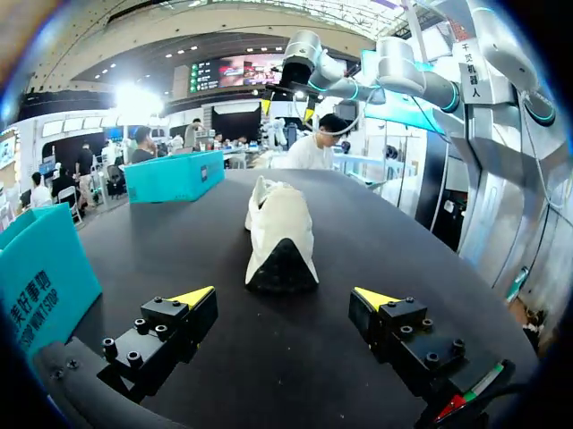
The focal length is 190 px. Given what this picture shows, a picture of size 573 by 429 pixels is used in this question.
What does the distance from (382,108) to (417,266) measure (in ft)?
4.644

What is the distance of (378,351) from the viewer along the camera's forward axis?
6.1cm

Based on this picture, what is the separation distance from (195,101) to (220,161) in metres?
6.683

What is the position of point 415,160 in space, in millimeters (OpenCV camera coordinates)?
(2241, -1004, 2563)

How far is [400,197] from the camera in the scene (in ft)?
5.837

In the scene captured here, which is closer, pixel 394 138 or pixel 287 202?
pixel 287 202

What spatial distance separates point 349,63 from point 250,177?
7053 millimetres

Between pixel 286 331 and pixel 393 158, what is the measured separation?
4.040 meters

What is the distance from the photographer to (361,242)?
337 mm

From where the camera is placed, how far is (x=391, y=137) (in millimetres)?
3356

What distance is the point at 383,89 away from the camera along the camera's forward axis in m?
0.639

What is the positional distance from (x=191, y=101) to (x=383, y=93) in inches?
274.81

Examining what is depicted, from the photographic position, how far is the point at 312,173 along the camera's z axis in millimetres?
1011

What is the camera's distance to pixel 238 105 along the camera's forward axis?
19.325 ft

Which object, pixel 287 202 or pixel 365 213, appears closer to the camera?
pixel 287 202

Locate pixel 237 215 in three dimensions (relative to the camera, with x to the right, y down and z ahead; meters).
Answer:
(-0.113, -0.008, 0.446)

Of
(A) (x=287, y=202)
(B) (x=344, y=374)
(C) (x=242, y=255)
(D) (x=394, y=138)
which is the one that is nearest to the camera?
(B) (x=344, y=374)

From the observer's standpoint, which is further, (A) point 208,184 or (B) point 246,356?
(A) point 208,184

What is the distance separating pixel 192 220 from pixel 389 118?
1526 millimetres

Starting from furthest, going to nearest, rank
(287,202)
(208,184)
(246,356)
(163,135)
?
(163,135) → (208,184) → (287,202) → (246,356)

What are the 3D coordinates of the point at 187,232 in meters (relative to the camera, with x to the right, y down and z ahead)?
(-0.202, 0.029, 0.356)

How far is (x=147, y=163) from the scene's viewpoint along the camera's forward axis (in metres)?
0.481

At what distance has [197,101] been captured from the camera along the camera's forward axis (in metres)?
5.324
